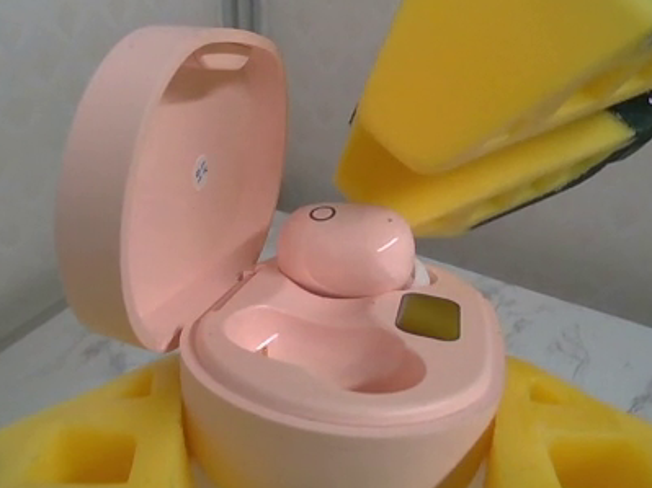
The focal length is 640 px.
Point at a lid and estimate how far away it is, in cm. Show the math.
Location: (167, 181)
Endpoints: (134, 343), (203, 29)
Apparent size = sqrt((203 - 134)**2 + (343 - 29)**2) = 321 px
Real size ~ 4.2 cm
Depth = focal length * real size / apparent size = 640 * 4.2 / 321 = 8.4 cm
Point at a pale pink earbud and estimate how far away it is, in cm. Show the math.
Location: (347, 245)
Endpoints: (278, 247), (415, 254)
Apparent size = sqrt((415 - 278)**2 + (254 - 247)**2) = 137 px
Real size ~ 2.1 cm
Depth = focal length * real size / apparent size = 640 * 2.1 / 137 = 9.8 cm
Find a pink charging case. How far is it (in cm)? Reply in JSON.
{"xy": [339, 420], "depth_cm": 6.9}
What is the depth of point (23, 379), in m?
0.54
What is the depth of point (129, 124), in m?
0.07
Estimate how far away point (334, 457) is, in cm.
6.9
